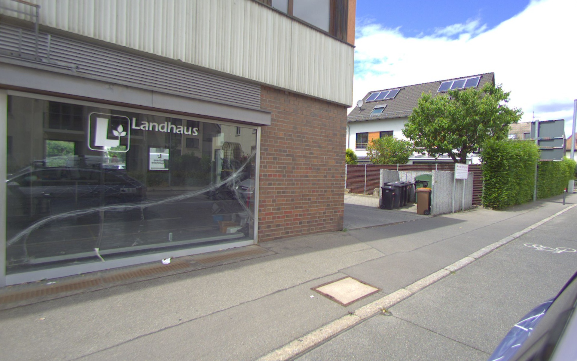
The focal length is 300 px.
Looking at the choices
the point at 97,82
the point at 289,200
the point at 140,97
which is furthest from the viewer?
the point at 289,200

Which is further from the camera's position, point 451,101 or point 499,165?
point 451,101

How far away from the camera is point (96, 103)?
13.5ft

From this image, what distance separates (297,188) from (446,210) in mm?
7873

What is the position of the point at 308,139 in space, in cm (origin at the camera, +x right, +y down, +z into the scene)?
(54, -80, 662)

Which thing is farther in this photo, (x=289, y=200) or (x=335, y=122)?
(x=335, y=122)

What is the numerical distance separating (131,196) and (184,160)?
9.98 feet

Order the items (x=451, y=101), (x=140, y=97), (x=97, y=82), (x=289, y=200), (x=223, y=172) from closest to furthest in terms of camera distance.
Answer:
(x=97, y=82) → (x=140, y=97) → (x=289, y=200) → (x=223, y=172) → (x=451, y=101)

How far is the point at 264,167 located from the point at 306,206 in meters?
1.40

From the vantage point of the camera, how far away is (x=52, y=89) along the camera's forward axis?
3524 millimetres

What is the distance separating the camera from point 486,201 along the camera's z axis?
13188 mm

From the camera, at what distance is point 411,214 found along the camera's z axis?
10.6 m

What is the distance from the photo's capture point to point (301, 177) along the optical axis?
6.56 meters

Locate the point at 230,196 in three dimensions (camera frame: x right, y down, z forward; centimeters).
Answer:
(-190, 65, 1042)

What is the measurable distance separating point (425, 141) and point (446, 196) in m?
4.48

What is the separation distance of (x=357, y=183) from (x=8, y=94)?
17408 millimetres

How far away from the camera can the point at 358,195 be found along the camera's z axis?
1761 centimetres

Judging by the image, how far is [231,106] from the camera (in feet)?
16.5

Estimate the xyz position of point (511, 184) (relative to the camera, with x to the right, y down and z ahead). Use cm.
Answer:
(993, 33, 1304)

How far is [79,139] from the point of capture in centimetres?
1280

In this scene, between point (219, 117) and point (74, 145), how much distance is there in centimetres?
1090

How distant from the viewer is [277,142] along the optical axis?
20.0 feet

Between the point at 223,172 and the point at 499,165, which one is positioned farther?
the point at 499,165
